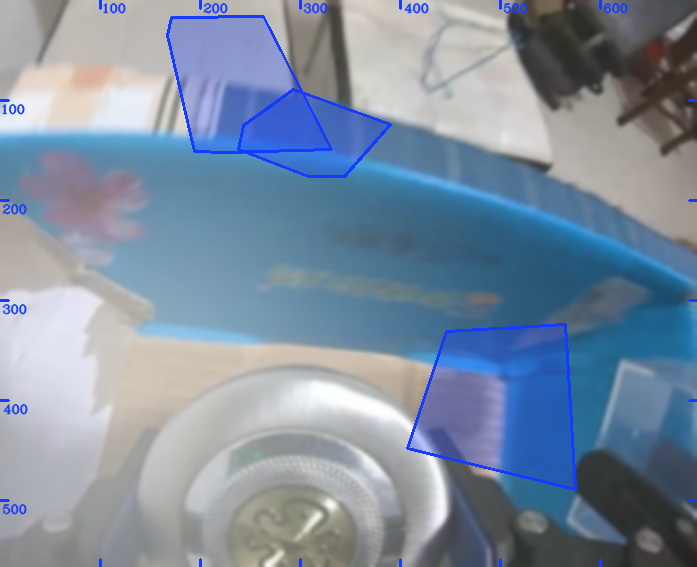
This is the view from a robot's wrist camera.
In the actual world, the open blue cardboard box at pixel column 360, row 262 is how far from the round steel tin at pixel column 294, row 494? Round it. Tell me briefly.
Estimated: 0.10 meters.
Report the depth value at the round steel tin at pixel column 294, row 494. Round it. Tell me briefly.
About 0.08 meters.
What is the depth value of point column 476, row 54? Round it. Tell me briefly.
Looks like 0.76 meters.
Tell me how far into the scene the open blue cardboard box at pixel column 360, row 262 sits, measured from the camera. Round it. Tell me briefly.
It's 0.17 meters away.
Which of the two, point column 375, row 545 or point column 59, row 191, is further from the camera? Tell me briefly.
Point column 59, row 191 sits farther back.
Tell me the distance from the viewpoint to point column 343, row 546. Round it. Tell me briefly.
Somewhere near 0.08 meters.
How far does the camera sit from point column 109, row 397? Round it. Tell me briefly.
Close to 0.18 meters.
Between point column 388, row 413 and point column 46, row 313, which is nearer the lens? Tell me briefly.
point column 388, row 413
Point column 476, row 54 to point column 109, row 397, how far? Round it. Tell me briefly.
It's about 0.86 meters.
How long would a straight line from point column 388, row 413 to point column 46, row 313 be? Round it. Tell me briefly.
Roughly 0.15 meters.
